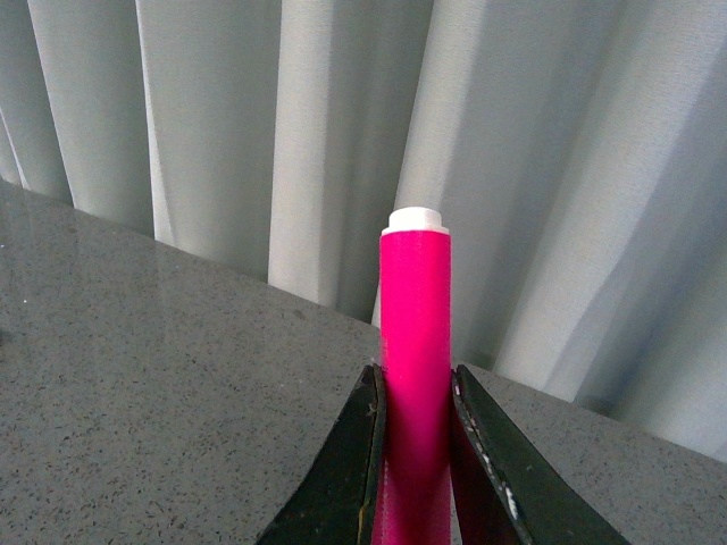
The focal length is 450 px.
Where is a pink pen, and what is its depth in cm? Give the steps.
Location: (412, 513)
Edges: (384, 375), (449, 375)
Apparent span = 449 − 384 = 65 px
Physical span ≈ 1.3 cm
Distance from the camera = focal length × physical span ÷ apparent span = 450 × 1.3 ÷ 65 = 9.0 cm
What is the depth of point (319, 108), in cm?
36.8
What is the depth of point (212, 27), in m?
0.393
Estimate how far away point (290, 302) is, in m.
0.456
